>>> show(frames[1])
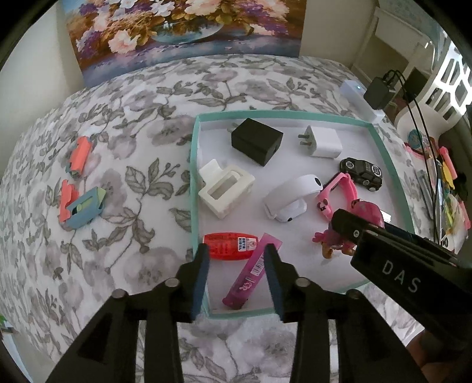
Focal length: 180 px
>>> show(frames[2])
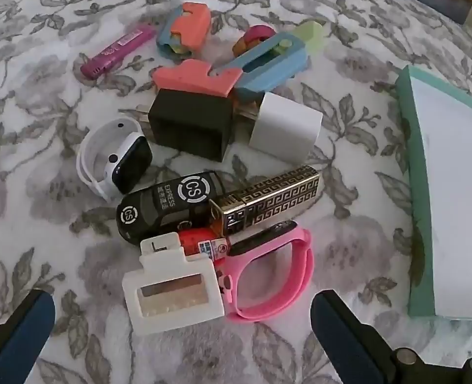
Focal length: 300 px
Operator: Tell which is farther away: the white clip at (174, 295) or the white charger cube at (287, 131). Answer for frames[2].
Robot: The white charger cube
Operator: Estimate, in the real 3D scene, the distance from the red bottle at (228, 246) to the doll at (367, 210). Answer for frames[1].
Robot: 0.127 m
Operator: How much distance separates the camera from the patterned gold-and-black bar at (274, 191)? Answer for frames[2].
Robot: 0.182 m
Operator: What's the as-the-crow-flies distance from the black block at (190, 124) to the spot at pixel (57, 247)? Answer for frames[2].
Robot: 0.124 m
